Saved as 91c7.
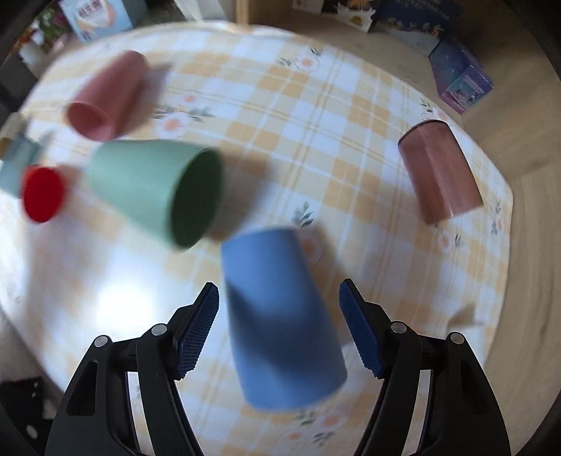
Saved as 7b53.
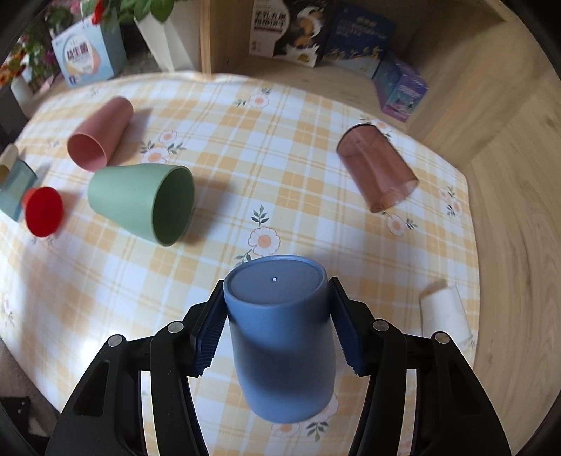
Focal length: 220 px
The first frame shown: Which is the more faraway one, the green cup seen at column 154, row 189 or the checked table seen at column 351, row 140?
the checked table
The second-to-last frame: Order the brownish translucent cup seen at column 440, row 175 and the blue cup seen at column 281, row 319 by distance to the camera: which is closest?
the blue cup
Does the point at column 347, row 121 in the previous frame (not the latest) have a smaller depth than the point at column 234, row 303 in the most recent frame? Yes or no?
no
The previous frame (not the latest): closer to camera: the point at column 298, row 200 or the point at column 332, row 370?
the point at column 332, row 370
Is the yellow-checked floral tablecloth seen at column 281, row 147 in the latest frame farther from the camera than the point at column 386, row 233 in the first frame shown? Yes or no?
yes
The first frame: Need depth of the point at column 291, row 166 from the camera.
18.3 cm
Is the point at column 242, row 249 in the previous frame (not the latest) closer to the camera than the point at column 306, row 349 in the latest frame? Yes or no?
no
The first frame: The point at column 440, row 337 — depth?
17.1 cm
